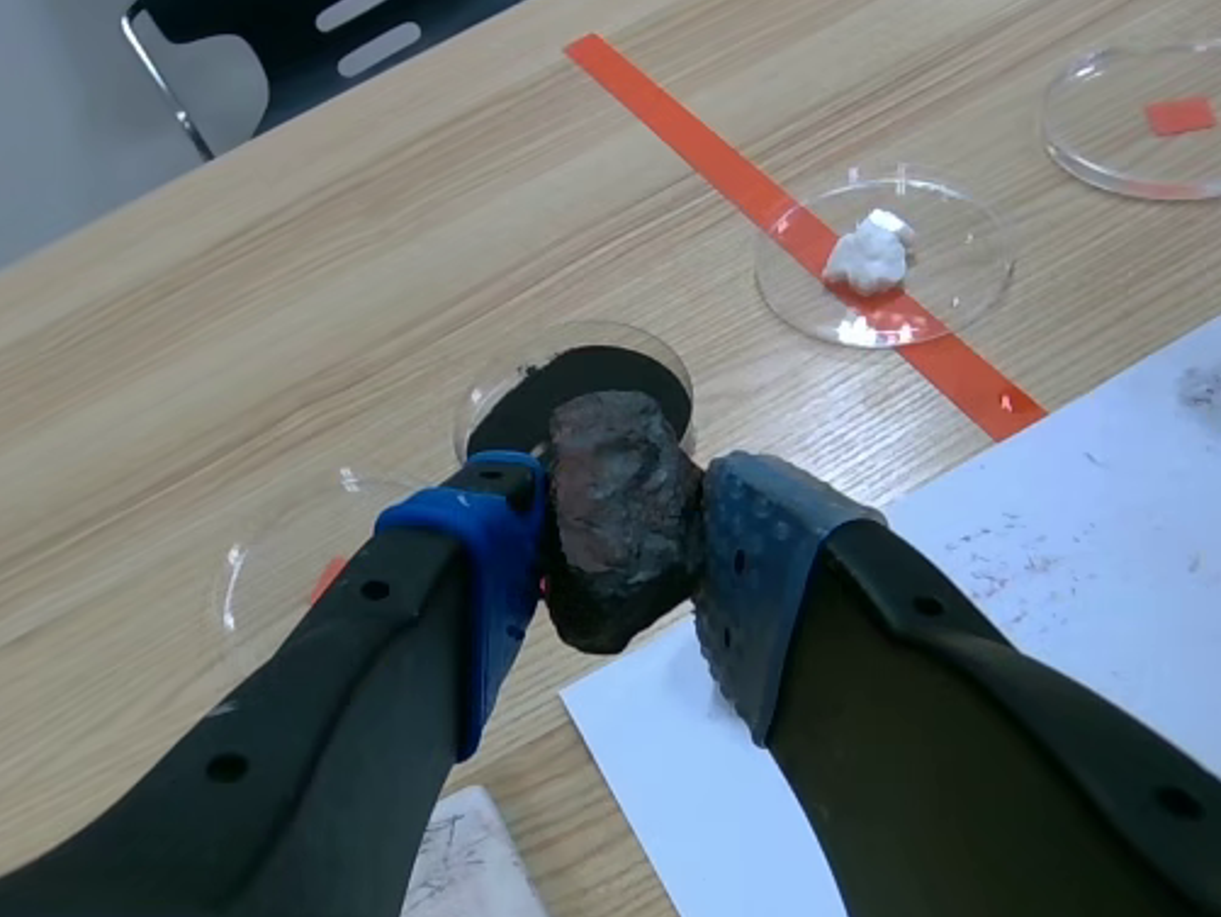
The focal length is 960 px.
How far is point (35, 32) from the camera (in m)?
0.939
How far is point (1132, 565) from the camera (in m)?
0.274
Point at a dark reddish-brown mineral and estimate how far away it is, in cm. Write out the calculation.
Location: (628, 555)
Opposite edges: (623, 392), (623, 648)
Apparent size = 648 − 392 = 256 px
Actual size ≈ 4.1 cm
Distance from the camera = focal length × actual size / apparent size = 960 × 4.1 / 256 = 15.4 cm
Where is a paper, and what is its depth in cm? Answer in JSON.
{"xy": [1115, 533], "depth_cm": 28.1}
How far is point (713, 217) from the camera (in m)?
0.404
